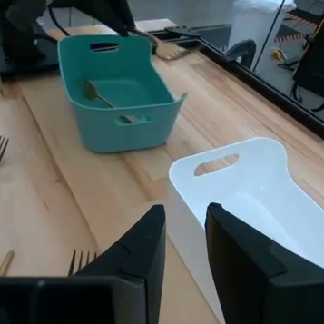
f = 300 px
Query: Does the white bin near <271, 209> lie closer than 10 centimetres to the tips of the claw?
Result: No.
